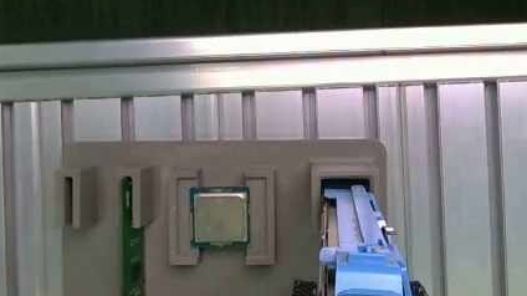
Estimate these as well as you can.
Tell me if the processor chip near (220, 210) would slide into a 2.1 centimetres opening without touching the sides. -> no
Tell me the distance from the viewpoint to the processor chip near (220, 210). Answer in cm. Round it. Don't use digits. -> thirty centimetres
